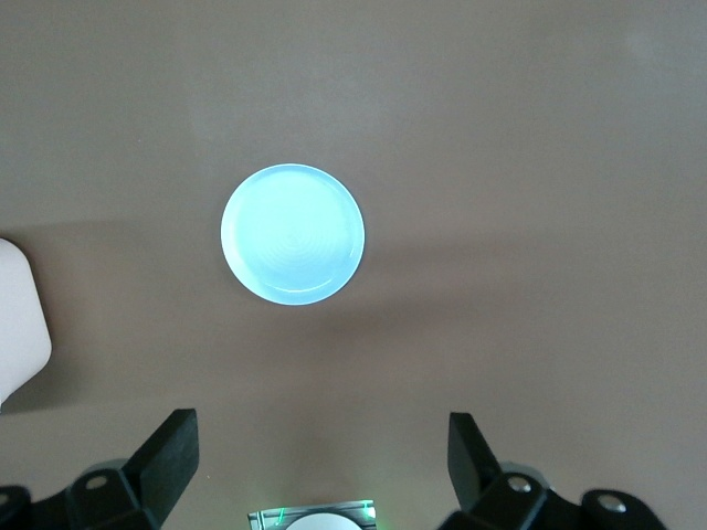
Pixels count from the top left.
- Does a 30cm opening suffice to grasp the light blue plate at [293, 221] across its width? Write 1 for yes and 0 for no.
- 1
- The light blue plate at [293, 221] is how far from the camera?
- 56.6cm from the camera.
